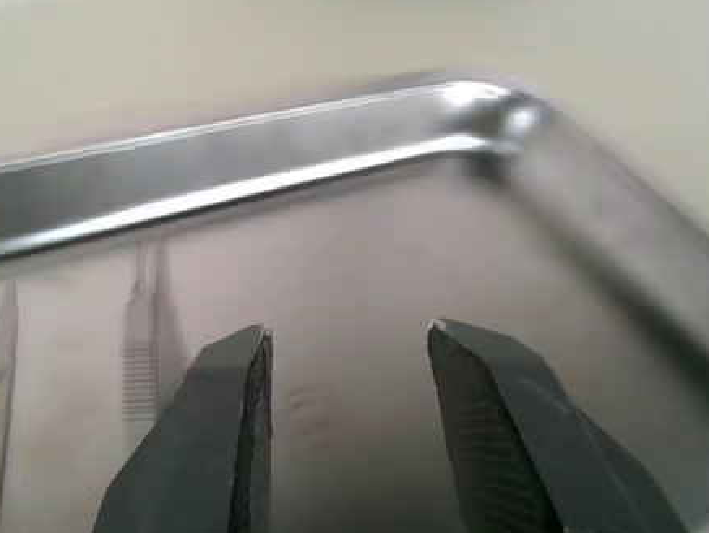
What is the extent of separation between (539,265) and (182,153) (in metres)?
0.131

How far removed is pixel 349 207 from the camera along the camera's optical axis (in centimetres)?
23.2

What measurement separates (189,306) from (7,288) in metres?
0.054

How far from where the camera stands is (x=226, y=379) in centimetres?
7.7

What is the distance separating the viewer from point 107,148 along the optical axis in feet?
0.627

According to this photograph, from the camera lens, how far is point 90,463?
0.151 metres

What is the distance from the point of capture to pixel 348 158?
24.2 cm

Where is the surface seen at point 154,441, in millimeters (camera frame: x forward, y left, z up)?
(67, 22, -19)

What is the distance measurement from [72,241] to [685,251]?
206mm

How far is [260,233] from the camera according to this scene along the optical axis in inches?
8.37

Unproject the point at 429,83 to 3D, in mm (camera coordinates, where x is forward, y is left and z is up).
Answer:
(248, -28, 70)

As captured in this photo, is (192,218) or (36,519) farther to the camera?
(192,218)

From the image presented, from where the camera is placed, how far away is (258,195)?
223 millimetres

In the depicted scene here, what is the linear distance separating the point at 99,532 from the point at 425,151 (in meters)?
0.219

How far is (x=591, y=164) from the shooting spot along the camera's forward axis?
25.1cm

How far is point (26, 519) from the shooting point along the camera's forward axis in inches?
5.46

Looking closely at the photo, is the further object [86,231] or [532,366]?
[86,231]

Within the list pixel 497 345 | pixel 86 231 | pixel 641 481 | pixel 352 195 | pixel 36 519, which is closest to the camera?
pixel 641 481

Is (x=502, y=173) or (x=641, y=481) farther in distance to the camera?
(x=502, y=173)

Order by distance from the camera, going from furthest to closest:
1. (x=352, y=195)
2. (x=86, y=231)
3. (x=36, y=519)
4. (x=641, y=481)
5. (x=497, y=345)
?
(x=352, y=195)
(x=86, y=231)
(x=36, y=519)
(x=497, y=345)
(x=641, y=481)

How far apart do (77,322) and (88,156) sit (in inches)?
2.03

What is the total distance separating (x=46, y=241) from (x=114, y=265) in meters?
0.024

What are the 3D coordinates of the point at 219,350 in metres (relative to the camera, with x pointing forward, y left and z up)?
(0.084, 0.018, -0.011)
